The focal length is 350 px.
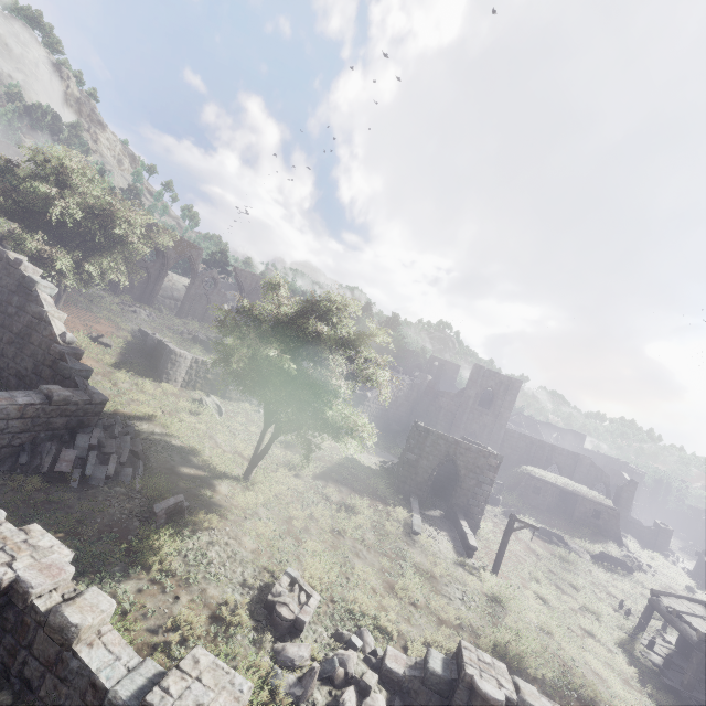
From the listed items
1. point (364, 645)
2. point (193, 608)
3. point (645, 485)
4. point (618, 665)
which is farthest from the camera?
point (645, 485)

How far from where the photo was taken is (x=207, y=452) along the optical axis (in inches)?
694

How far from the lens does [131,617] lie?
328 inches

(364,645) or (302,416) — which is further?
(302,416)

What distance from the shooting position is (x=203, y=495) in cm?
1378

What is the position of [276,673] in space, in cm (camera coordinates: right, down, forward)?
(-181, 757, 834)

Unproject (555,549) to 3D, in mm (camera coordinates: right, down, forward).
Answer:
(15474, 15052, 26984)

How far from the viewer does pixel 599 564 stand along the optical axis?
1081 inches

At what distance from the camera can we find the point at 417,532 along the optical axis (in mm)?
17969

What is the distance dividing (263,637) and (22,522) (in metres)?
7.07

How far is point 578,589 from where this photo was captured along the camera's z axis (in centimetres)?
2302

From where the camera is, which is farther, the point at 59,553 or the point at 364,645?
the point at 364,645

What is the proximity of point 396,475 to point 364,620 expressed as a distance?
1469cm

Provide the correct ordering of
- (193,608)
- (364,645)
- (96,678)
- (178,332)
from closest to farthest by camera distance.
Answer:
1. (96,678)
2. (193,608)
3. (364,645)
4. (178,332)

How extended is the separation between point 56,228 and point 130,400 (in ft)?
34.0

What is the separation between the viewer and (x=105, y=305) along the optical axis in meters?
33.0

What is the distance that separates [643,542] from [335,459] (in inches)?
1581

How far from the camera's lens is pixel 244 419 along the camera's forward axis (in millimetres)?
24562

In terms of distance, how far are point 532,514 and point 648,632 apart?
11.4 m

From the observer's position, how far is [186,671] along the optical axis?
6043 millimetres

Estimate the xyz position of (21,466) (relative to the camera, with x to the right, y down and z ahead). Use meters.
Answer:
(-10.40, 3.55, 11.08)

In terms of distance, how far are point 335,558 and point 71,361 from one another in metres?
12.9

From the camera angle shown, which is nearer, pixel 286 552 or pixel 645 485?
pixel 286 552
